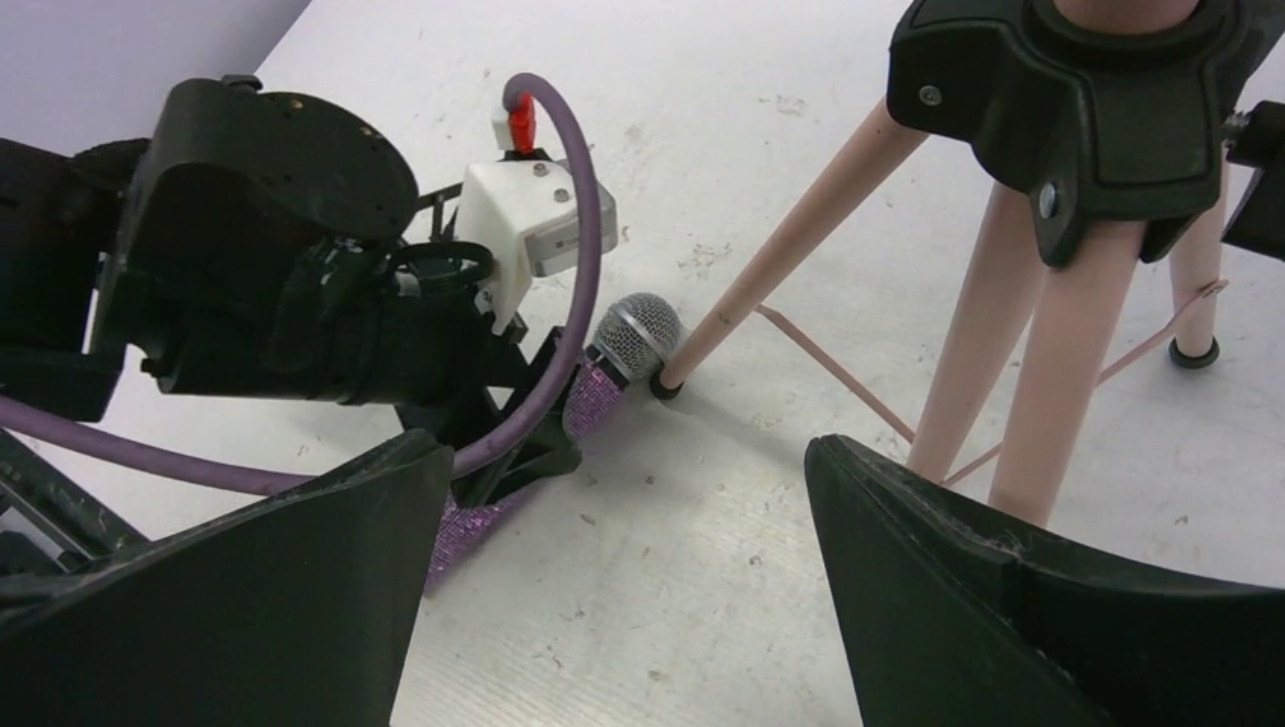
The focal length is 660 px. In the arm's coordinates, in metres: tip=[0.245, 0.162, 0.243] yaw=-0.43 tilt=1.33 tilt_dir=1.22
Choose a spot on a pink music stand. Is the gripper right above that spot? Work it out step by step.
Pink music stand: at (790, 255)
Going straight down, the gripper lands at: (756, 581)
Offset right in the picture: about 0.040 m
Offset up in the picture: about 0.071 m
Picture right, in the arm's axes = (cos(yaw), sin(yaw)) = (cos(-0.43), sin(-0.43)) = (0.909, -0.417)
Picture up, in the arm's axes = (-sin(yaw), cos(yaw)) = (0.417, 0.909)
Move = offset right * picture right + offset up * picture up = 0.040 * (0.909, -0.417) + 0.071 * (0.417, 0.909) = (0.066, 0.048) m
Target = tip + move = (0.245, 0.162) + (0.066, 0.048) = (0.311, 0.210) m
Distance to move = sqrt(0.066^2 + 0.048^2) = 0.082 m
Lined up (within 0.02 m)? 0.082 >= 0.02, so no
